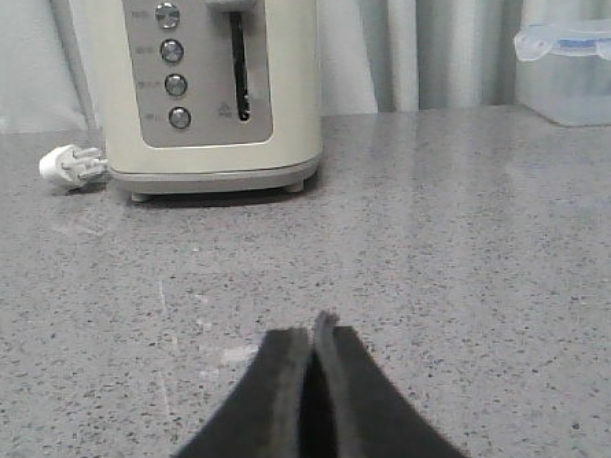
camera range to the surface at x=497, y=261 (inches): 14
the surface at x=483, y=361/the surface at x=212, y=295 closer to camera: surface at x=483, y=361
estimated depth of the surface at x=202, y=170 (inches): 17
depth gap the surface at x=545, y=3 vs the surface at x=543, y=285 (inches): 13
